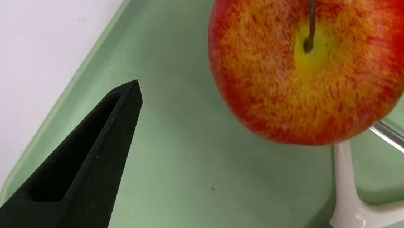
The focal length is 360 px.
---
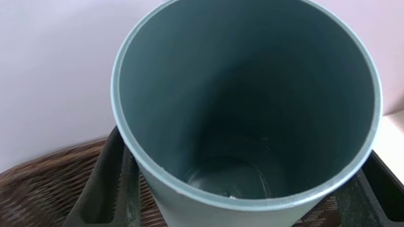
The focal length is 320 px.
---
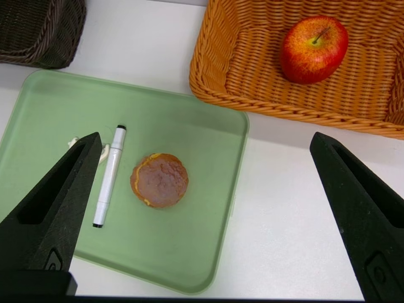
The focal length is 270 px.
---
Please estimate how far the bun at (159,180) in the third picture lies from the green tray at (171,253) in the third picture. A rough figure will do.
roughly 0.11 meters
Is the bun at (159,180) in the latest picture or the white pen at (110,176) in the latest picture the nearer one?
The bun is in front.
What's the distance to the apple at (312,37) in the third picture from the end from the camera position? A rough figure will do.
The apple at (312,37) in the third picture from the end sits about 0.11 meters away.
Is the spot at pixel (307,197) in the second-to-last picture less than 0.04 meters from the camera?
no
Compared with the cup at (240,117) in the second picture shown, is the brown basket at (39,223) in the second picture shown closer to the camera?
no
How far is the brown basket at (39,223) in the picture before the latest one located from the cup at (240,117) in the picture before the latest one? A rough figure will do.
~0.24 meters
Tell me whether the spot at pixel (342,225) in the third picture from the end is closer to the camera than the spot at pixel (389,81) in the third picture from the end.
no
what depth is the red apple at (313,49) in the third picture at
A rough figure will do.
0.34 meters or so.
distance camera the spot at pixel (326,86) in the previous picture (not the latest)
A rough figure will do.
The camera is 0.11 meters from the spot at pixel (326,86) in the previous picture (not the latest).
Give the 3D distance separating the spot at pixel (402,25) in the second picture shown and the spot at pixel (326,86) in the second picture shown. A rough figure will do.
Approximately 0.29 meters.
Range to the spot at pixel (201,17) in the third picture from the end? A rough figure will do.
Close to 0.19 meters.
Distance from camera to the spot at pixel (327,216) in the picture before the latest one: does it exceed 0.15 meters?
yes
